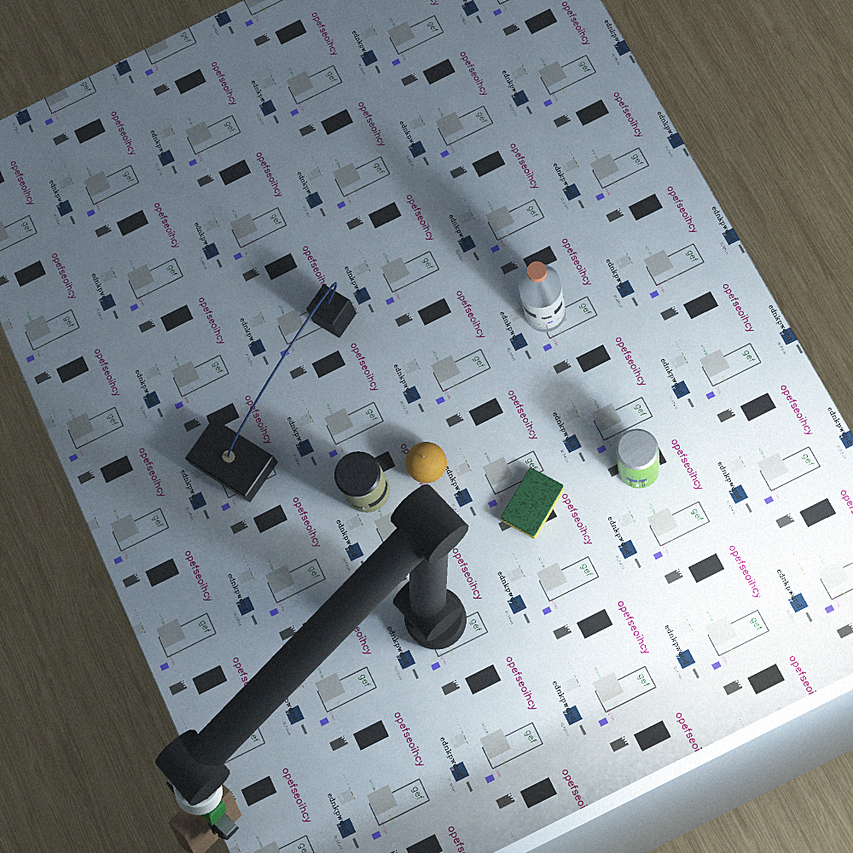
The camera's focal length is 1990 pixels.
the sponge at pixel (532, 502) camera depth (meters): 3.16
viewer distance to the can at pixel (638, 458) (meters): 3.06
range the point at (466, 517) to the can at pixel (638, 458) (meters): 0.31
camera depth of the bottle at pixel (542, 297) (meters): 3.13
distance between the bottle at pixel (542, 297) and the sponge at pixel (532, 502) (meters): 0.33
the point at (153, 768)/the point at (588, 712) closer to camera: point at (588, 712)
